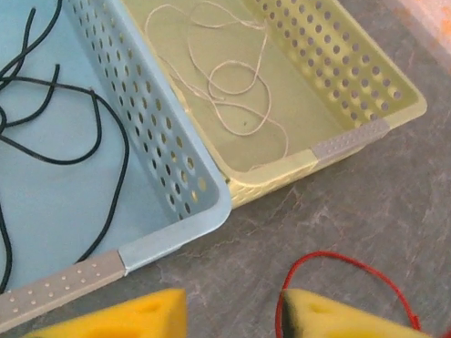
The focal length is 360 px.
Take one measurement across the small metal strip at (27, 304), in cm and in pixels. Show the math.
Real size ≈ 1.3 cm
Endpoints: (19, 288), (33, 317)
Apparent size = √((33 − 19)² + (317 − 288)²) = 32 px
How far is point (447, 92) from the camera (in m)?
0.486
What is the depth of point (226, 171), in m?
0.198
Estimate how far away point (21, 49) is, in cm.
29.1
